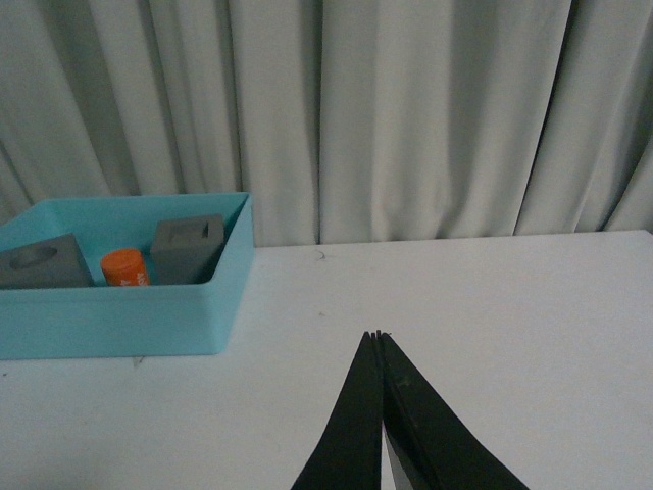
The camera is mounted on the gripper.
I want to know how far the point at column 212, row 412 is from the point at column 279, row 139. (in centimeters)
36.3 cm.
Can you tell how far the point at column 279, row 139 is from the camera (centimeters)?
57.2 cm.
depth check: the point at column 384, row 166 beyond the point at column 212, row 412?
Yes.
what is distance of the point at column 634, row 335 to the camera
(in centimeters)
47.1 cm.
